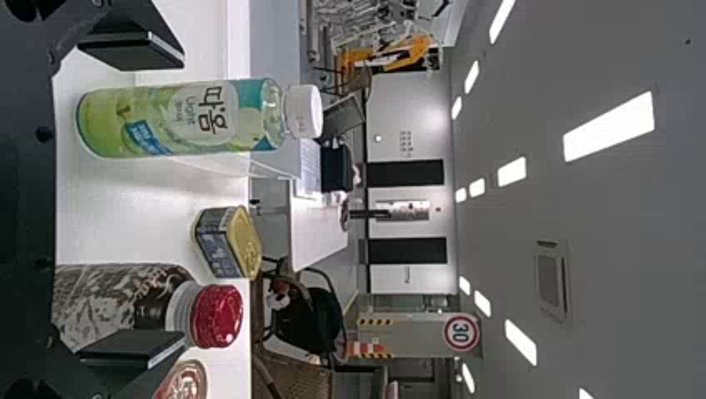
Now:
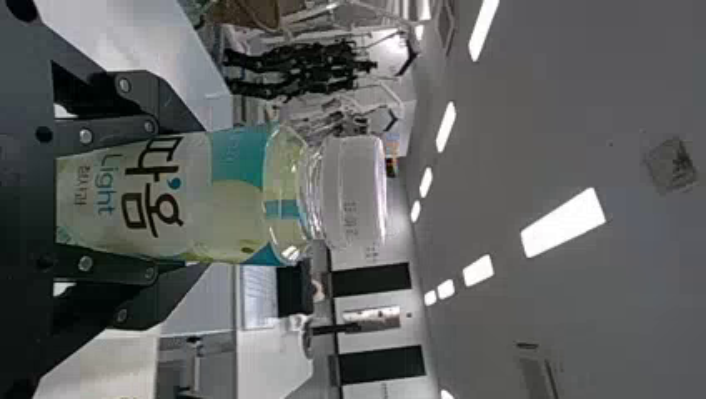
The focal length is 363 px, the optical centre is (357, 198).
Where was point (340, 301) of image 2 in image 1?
[373, 192]
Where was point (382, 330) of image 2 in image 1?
[410, 220]
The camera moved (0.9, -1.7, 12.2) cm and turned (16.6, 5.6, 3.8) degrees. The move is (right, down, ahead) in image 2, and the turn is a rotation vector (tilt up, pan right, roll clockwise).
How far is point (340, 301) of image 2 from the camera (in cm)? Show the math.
In image 1: (373, 192)
Lens distortion: small
Without the rotation = (373, 192) rotated by (-16.6, -5.6, -3.8) degrees = (340, 300)
Parallax in y = 300 - 301 = -1 px, too small to triangulate
Estimated depth: about 775.1 cm
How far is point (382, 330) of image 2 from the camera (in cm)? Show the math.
In image 1: (410, 220)
Lens distortion: small
Without the rotation = (410, 220) rotated by (-16.6, -5.6, -3.8) degrees = (381, 327)
Parallax in y = 327 - 330 = -3 px, too small to triangulate
Estimated depth: about 757.8 cm
